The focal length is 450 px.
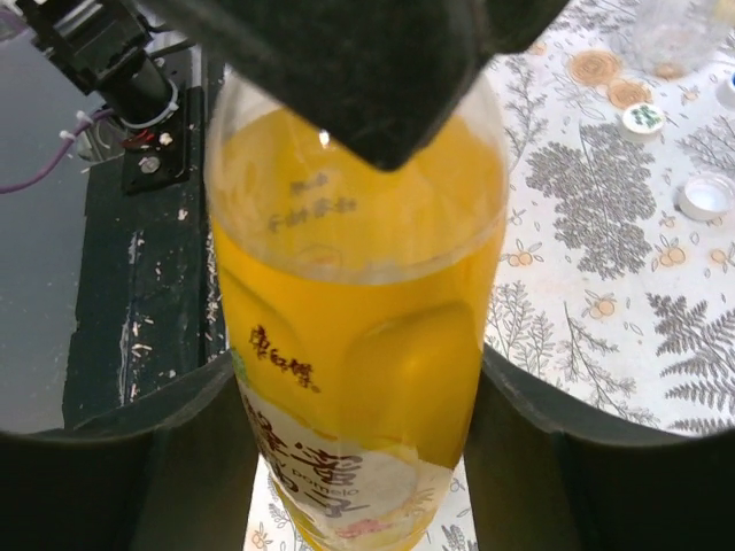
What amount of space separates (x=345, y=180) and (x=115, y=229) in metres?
0.438

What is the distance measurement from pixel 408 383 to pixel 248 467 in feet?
0.213

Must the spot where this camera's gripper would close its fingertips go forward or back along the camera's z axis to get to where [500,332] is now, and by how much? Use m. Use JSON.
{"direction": "forward", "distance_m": 0.153}

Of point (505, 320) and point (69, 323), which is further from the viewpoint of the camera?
point (69, 323)

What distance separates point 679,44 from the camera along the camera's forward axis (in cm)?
36.3

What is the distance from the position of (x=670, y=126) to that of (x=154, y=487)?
15.85 inches

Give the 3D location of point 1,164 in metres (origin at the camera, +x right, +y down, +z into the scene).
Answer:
(-0.413, -0.131, 0.503)

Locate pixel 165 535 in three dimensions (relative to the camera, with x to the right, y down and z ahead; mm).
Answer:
(-32, 40, 71)

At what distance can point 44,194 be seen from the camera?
0.466 m

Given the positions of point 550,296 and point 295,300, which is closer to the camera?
point 295,300

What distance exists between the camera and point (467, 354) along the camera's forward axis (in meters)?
0.077

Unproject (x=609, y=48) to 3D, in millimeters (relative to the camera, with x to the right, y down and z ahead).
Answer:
(204, -196, 377)

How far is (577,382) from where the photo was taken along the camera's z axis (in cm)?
27.9

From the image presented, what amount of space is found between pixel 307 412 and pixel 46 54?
1.405 feet

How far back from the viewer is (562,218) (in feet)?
1.067

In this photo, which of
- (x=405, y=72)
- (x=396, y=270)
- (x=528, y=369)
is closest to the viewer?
(x=405, y=72)

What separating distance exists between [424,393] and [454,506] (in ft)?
0.744

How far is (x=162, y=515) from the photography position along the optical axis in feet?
0.223

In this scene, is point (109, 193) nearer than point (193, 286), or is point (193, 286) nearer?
point (193, 286)

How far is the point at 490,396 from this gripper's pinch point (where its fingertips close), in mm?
56

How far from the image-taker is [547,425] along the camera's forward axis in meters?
0.074

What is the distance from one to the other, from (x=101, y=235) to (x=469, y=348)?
0.442 meters

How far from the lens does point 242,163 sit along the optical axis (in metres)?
0.060

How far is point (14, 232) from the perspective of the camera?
452mm

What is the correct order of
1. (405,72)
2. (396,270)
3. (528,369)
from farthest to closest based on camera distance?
1. (528,369)
2. (396,270)
3. (405,72)

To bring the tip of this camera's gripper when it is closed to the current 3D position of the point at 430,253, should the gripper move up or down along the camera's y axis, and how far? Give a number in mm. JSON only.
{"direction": "up", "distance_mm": 23}

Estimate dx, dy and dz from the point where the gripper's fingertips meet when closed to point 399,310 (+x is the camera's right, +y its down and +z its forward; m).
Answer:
(0.006, -0.015, -0.088)
